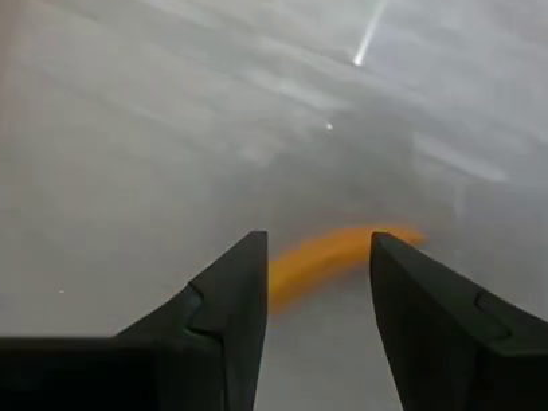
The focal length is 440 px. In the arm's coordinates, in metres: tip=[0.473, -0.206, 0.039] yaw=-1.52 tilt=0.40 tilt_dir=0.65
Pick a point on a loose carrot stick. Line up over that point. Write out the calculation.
Loose carrot stick: pixel (318, 261)
Where the gripper would land: (337, 224)
Gap right in the picture ≈ -0.005 m
Gap up in the picture ≈ -0.011 m
Picture right, in the arm's axes = (cos(yaw), sin(yaw)) = (cos(-1.52), sin(-1.52)) = (0.051, -0.999)
Picture up, in the arm's axes = (-sin(yaw), cos(yaw)) = (0.999, 0.051)
Move = gap right × picture right + gap up × picture up = -0.005 × (0.051, -0.999) + (-0.011) × (0.999, 0.051) = (-0.011, 0.004) m
Target = tip + move = (0.473, -0.206) + (-0.011, 0.004) = (0.462, -0.202) m
Distance to move = √((-0.011)² + 0.004²) = 0.012 m
Lined up before the move (within 0.02 m)? 0.012 < 0.02, so yes
